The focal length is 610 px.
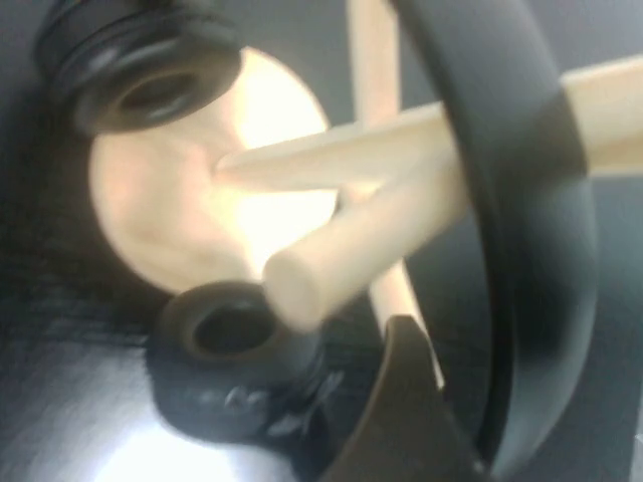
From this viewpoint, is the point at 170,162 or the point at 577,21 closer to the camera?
the point at 170,162

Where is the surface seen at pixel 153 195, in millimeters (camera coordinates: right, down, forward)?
(-72, -24, 272)

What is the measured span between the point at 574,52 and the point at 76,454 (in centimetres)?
42.6

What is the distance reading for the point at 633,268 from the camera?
486mm

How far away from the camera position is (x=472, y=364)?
39.1cm

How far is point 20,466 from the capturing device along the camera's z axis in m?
0.251

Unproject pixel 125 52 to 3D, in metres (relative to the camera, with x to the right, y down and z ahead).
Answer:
(-0.060, -0.062, 0.195)

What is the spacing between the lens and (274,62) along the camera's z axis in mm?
311

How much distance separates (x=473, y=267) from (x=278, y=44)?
0.186 metres

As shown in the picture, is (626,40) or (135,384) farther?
(626,40)

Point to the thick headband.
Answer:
(531,200)

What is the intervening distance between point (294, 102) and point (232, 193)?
0.062 meters

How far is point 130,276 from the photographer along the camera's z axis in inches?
10.92

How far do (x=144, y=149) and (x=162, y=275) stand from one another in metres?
0.057

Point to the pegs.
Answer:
[343, 241]

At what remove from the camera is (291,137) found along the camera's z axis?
31.1 cm

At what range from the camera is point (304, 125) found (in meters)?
0.316

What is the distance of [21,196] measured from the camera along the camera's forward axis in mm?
256

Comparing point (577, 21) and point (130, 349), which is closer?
point (130, 349)
